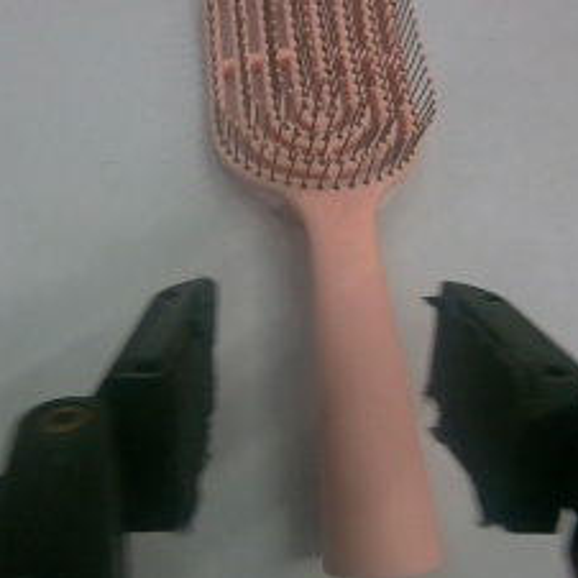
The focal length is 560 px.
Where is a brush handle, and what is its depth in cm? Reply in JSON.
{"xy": [379, 530], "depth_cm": 13.4}
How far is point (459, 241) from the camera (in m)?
0.19
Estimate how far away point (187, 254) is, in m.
0.18
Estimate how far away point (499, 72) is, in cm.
21.0
